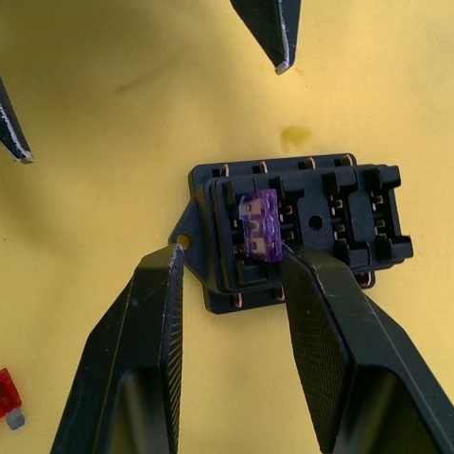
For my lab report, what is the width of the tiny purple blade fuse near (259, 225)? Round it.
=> Roughly 1 cm
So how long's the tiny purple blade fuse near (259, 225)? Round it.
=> Roughly 2 cm
